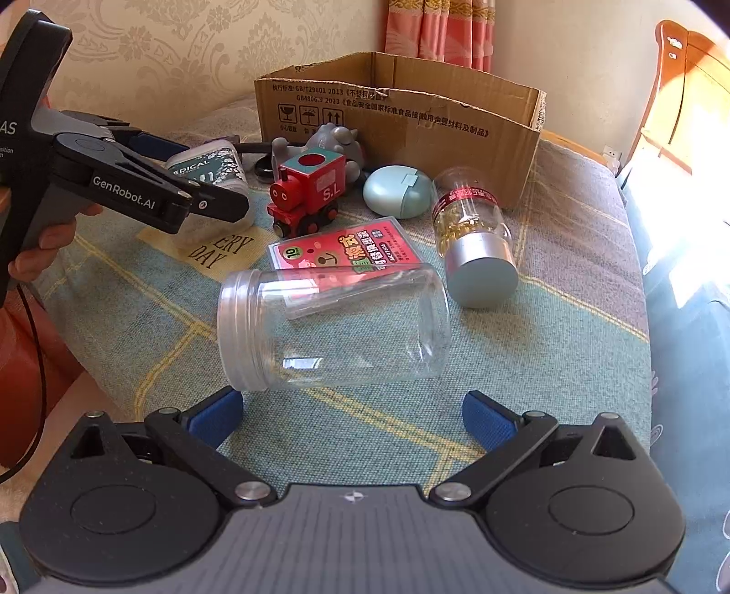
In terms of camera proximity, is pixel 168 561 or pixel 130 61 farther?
pixel 130 61

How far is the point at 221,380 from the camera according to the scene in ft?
0.52

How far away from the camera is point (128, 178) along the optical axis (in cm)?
11.6

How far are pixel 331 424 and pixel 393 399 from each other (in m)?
0.03

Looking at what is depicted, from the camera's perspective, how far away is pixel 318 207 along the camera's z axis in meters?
0.21

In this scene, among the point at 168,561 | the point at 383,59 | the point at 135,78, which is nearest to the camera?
the point at 168,561

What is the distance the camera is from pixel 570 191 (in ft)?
0.95

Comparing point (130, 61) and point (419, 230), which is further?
point (130, 61)

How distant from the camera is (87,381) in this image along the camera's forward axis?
154 millimetres

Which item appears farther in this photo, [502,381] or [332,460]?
[502,381]

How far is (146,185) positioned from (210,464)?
0.400 feet

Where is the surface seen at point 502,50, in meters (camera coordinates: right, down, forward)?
(0.600, -1.050, 0.959)

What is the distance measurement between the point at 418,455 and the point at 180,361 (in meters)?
0.13

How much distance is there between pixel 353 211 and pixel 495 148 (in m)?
0.12

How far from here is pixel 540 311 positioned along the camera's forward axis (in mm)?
189

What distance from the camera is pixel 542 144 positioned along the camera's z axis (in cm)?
36.5

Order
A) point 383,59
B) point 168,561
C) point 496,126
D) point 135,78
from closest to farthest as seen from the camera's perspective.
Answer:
point 168,561
point 496,126
point 135,78
point 383,59

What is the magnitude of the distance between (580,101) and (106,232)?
157.1cm

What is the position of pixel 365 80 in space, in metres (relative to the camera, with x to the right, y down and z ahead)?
(0.018, -0.337, 0.410)

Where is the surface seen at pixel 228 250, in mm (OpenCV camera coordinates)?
(-84, -43, 218)

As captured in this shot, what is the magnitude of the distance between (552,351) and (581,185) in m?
0.26

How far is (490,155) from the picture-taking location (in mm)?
216

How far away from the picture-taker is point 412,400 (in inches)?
6.07
